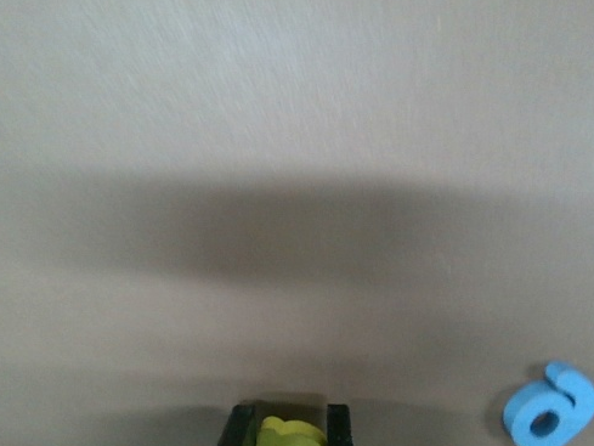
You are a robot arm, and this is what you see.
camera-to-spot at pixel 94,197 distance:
0.144 metres
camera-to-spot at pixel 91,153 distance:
0.142 metres
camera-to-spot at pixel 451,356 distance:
0.157 metres
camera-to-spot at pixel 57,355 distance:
0.153 metres
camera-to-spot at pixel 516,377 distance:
0.160 metres
